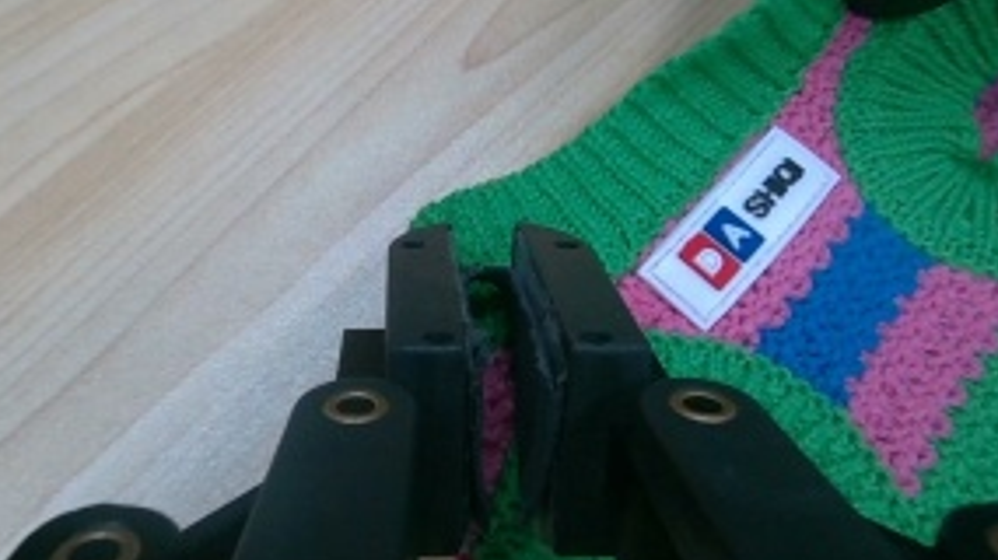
**Question:** open gripper how much for the white brand label in centimetres?
**Answer:** Somewhere near 1.4 cm.

**Question:** Camera-to-white brand label range in centimetres?
**Answer:** Around 12.3 cm.

